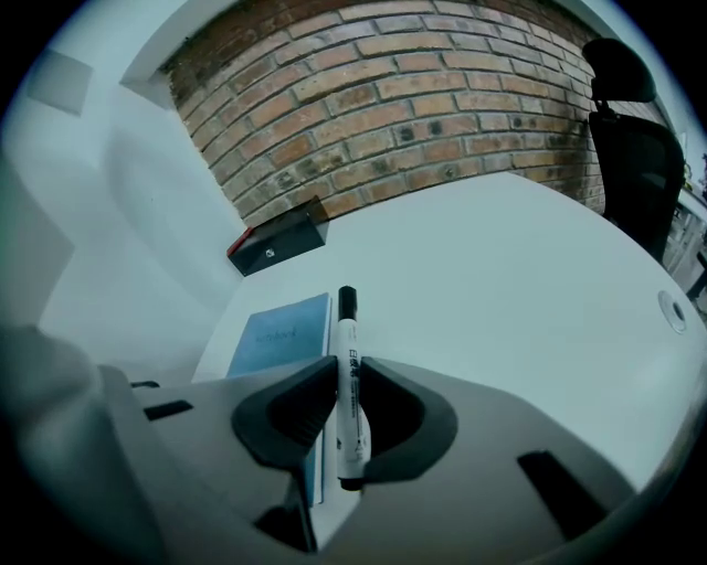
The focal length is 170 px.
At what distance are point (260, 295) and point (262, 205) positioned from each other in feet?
0.91

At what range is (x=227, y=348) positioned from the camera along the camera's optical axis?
224 millimetres

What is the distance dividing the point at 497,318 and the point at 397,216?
10.50 inches

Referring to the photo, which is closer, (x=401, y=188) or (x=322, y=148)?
(x=322, y=148)

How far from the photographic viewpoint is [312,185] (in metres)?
0.40

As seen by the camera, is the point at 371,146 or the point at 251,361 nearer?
the point at 251,361

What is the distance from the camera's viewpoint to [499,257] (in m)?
0.17

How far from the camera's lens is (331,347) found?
6.48 inches

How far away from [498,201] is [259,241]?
0.51m

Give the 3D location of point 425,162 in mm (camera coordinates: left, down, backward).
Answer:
(-191, -297, -359)

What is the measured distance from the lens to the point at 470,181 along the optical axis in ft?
1.16

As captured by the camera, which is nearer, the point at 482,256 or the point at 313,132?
the point at 482,256

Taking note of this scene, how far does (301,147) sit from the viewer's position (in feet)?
1.09

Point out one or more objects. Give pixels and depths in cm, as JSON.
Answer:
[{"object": "marker", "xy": [349, 375], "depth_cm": 10.6}, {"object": "notebook", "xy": [276, 331], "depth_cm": 19.6}]

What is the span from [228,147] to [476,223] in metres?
0.59

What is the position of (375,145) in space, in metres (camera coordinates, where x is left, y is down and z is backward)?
(-0.055, -0.319, -0.336)

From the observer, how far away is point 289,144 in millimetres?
325

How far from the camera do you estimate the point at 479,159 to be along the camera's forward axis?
33.7 cm
